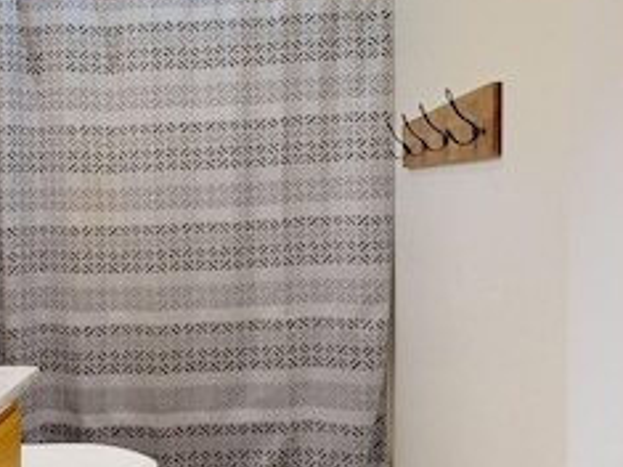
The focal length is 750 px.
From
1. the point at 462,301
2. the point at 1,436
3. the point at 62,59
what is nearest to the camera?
the point at 1,436

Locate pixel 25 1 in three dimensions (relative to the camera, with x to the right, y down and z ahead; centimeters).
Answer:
(-101, -82, 250)

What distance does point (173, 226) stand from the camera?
2.63 meters

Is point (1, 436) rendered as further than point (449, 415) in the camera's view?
No

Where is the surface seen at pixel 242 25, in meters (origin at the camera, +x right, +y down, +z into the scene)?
(-0.25, -0.74, 2.60)

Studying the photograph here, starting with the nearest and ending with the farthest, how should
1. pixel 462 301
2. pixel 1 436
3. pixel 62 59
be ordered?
pixel 1 436, pixel 462 301, pixel 62 59

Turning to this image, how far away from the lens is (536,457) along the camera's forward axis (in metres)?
1.29

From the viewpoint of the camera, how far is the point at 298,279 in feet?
8.81

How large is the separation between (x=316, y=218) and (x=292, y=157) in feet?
0.76

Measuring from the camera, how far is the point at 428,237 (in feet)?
7.02

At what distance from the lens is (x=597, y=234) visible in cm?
66

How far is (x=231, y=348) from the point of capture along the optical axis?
106 inches

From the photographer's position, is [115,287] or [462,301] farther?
[115,287]

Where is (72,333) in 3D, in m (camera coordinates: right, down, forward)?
(-0.86, 0.35, 2.61)

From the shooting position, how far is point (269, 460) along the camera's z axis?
2736mm

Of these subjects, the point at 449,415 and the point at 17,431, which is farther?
the point at 449,415

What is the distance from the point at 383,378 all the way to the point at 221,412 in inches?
23.0

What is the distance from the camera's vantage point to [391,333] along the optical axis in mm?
2708

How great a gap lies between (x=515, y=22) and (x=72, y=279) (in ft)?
5.95

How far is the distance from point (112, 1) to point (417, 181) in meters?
1.25

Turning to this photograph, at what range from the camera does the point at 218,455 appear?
2.73 metres

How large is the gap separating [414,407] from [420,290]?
0.37 meters

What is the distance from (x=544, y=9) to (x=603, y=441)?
779 mm
